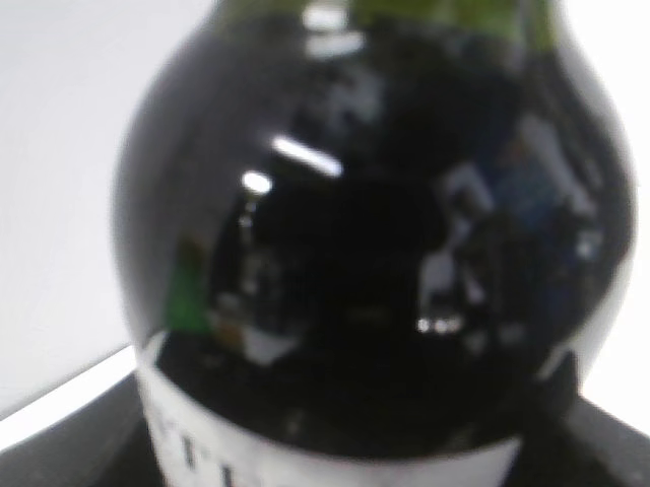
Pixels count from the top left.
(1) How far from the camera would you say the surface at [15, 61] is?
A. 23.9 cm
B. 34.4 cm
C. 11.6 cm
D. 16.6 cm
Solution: A
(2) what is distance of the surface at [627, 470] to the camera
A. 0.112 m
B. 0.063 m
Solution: B
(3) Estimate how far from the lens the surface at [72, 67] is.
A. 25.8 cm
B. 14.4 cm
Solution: A
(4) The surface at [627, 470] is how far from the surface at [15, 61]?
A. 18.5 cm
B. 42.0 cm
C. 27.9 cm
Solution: C
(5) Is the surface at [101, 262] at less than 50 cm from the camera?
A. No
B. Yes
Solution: B
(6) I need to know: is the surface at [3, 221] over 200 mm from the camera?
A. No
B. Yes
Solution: B
